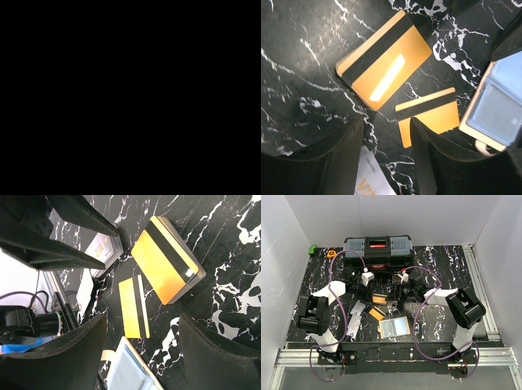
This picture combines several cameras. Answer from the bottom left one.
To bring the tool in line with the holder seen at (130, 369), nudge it left.
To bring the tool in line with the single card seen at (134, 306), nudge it left.
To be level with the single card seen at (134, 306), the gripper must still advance seven centimetres.
